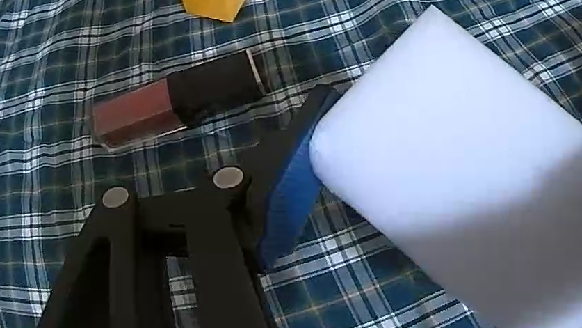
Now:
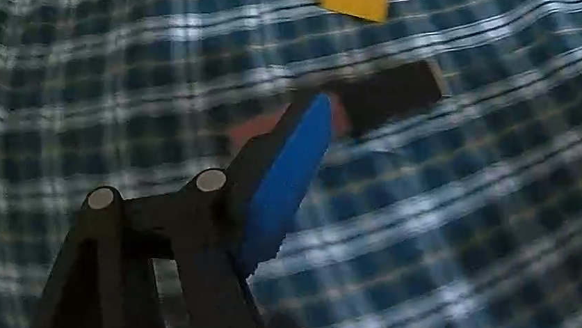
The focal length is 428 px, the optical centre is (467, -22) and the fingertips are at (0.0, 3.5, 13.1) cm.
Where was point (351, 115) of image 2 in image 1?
[171, 99]
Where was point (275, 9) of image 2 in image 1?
[154, 17]
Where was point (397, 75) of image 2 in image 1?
[213, 66]
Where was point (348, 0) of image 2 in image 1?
[201, 4]
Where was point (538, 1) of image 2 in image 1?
out of view
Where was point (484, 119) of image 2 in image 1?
[303, 107]
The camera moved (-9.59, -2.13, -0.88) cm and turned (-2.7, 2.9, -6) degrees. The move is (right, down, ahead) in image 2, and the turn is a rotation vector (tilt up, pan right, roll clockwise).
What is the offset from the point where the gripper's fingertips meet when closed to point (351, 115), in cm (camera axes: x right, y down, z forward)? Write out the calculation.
Match in image 1: (171, 99)
Lens distortion: too large to triangulate
Depth ≈ 15.4 cm
Right of the camera ≈ -4.5 cm
Down from the camera ≈ 5.2 cm
Offset = (right, down, depth) - fingertips = (-4.5, 5.2, 15.4) - (0.0, 3.5, 13.1) = (-4.5, 1.7, 2.3) cm
If I closed now, would that point be between the fingertips? no
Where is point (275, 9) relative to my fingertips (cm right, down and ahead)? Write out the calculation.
Match in image 1: (154, 17)
Lens distortion: too large to triangulate
Depth ≈ 19.8 cm
Right of the camera ≈ -9.6 cm
Down from the camera ≈ 1.5 cm
Offset = (right, down, depth) - fingertips = (-9.6, 1.5, 19.8) - (0.0, 3.5, 13.1) = (-9.6, -2.0, 6.7) cm
If I closed now, would that point be between the fingertips? no
